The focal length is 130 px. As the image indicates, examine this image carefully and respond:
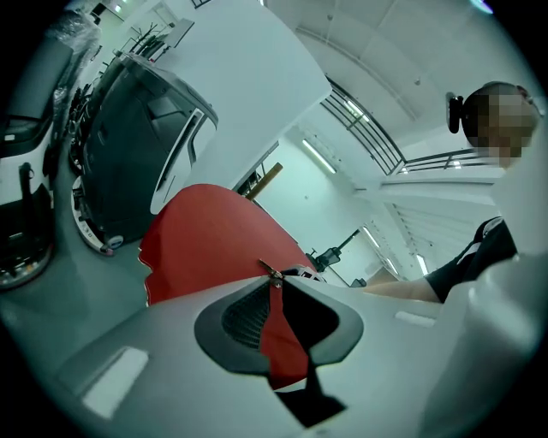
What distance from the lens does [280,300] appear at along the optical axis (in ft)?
1.26

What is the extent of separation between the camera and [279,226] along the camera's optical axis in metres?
1.07

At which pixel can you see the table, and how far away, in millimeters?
(205, 239), 352 millimeters

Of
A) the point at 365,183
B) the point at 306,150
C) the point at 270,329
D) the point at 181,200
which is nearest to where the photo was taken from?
the point at 270,329

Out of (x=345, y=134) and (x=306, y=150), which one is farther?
(x=306, y=150)

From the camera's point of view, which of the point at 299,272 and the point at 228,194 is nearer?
the point at 299,272

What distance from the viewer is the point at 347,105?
2.03 meters

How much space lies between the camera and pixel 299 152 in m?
3.35

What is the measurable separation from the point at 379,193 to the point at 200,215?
2.94 m

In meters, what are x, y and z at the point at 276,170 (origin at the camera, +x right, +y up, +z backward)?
(0.028, 0.865, -2.376)

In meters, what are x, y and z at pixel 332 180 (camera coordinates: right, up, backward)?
(1.609, 0.986, -3.369)

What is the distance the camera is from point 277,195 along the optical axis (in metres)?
3.62

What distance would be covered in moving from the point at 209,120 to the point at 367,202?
412.9 cm

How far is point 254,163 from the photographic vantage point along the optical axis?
3.762ft

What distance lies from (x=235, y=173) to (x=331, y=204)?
3.10 meters

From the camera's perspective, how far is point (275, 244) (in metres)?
0.72

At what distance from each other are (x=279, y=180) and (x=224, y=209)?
313.6 cm

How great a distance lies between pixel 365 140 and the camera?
2.17 metres
